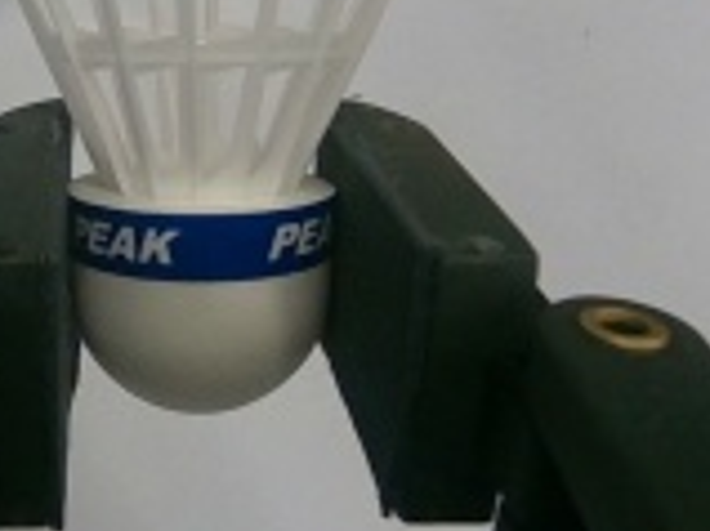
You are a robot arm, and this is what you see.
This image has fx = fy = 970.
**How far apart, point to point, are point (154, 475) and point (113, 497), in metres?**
0.013 m

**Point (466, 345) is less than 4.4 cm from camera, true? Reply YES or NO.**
NO

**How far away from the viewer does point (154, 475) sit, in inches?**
11.0 in

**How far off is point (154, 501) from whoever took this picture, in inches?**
11.0 in

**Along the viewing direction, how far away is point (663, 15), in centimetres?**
33.9 cm

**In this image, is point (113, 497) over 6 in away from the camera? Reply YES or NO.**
YES

